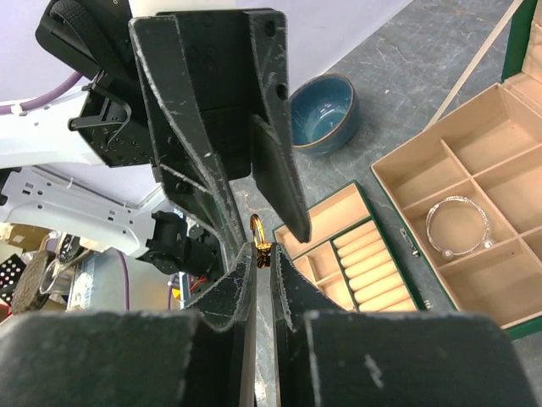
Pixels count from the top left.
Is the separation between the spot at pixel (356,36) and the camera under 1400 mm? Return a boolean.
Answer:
True
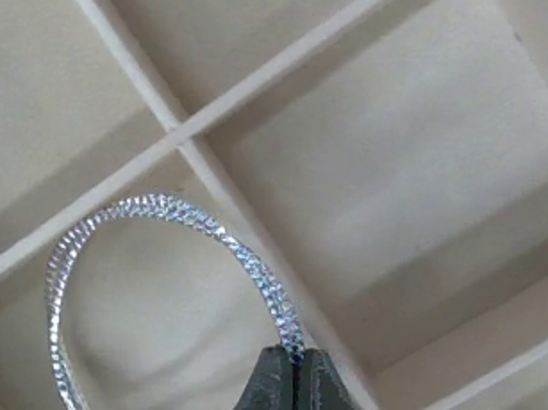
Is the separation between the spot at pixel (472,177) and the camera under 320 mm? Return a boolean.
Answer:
True
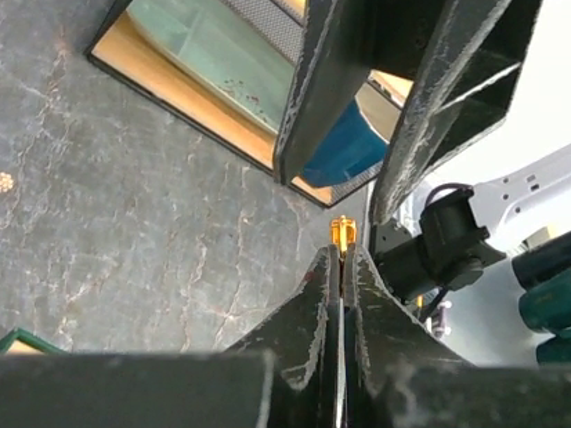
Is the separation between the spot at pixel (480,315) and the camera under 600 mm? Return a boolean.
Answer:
False
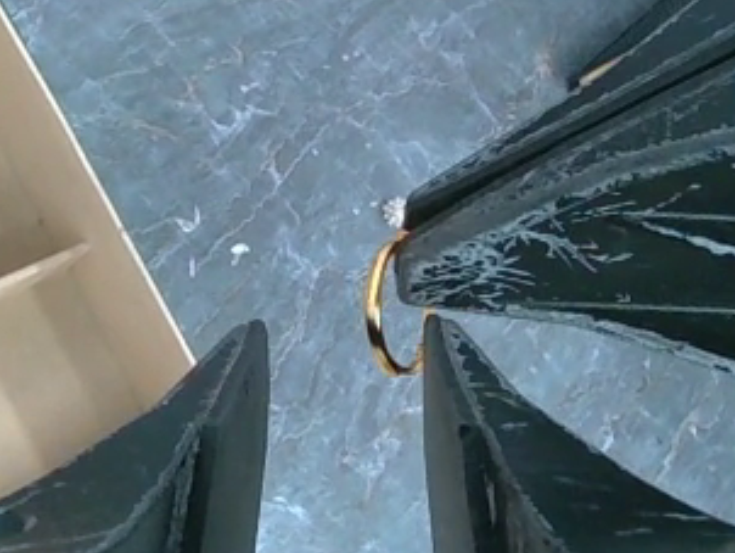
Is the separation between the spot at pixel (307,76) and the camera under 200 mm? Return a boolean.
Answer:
False
